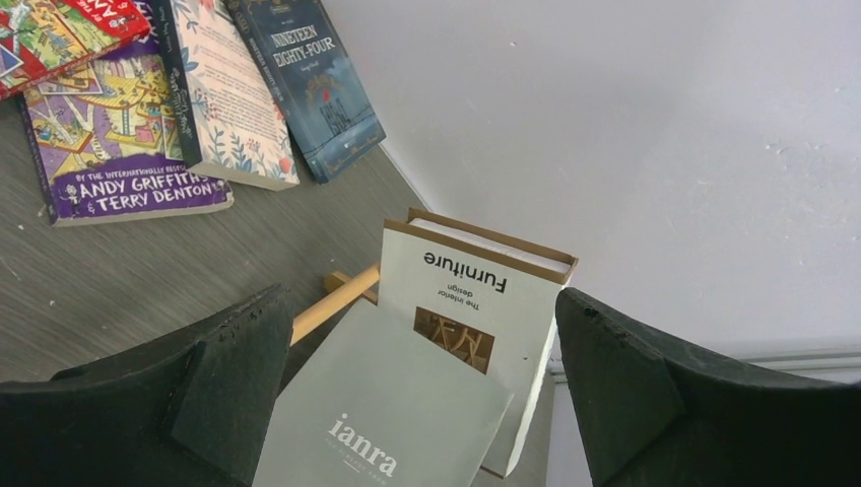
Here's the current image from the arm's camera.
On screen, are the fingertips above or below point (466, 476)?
above
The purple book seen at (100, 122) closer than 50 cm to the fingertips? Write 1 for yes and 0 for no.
1
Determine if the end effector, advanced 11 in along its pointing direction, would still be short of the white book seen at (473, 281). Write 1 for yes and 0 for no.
0
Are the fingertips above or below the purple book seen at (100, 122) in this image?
below
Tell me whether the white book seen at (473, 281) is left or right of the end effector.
right
